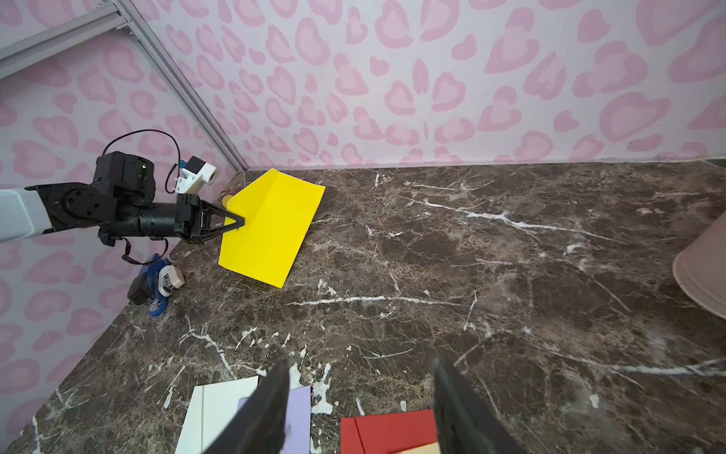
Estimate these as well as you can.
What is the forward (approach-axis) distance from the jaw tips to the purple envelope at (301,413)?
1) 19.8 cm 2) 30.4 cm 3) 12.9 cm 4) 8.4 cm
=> 3) 12.9 cm
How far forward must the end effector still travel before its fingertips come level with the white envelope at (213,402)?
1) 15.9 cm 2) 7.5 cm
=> 1) 15.9 cm
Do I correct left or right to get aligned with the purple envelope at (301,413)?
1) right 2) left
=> 2) left
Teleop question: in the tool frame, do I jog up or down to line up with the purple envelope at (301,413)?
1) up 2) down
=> 2) down
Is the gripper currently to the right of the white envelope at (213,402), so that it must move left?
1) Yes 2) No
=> 1) Yes
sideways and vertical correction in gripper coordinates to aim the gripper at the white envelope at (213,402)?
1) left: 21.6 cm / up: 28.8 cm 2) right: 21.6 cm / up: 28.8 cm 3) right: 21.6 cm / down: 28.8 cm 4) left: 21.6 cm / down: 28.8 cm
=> 4) left: 21.6 cm / down: 28.8 cm
